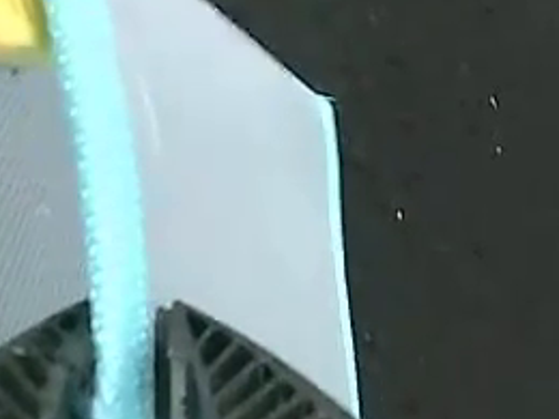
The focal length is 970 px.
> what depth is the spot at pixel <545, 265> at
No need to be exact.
34 centimeters.
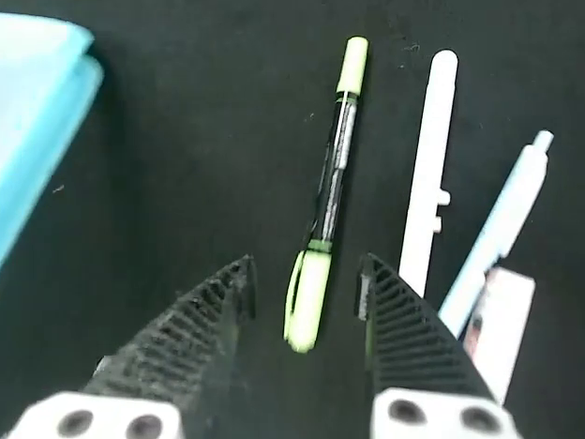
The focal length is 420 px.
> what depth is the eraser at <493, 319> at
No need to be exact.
18 centimeters.
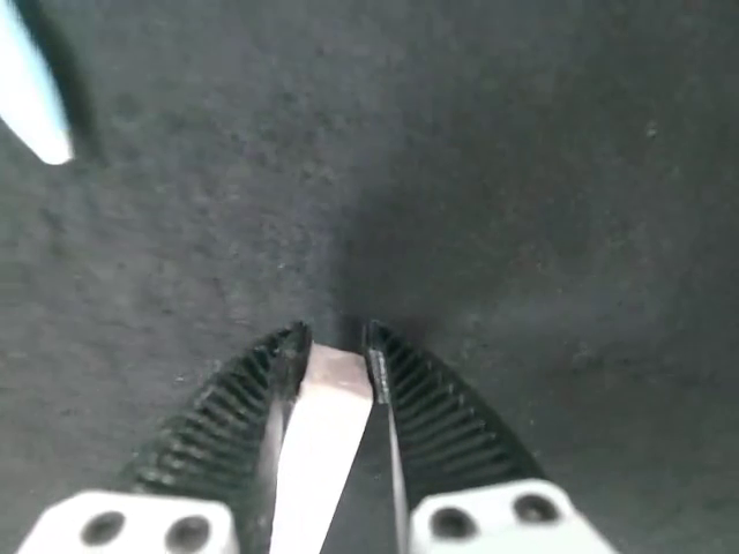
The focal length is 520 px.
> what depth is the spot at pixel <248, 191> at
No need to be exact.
12 centimeters.
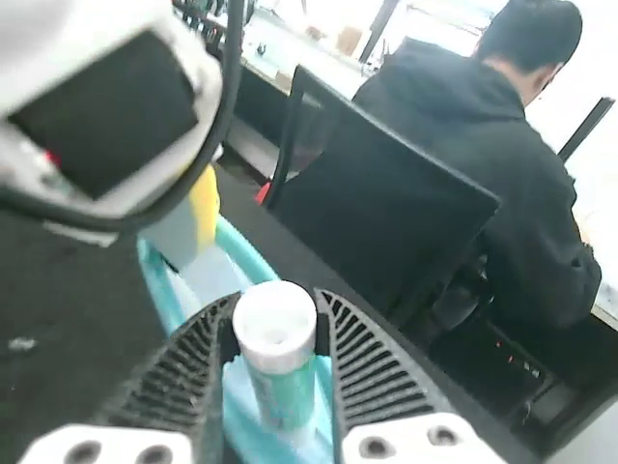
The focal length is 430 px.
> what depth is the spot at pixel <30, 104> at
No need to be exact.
9 centimeters.
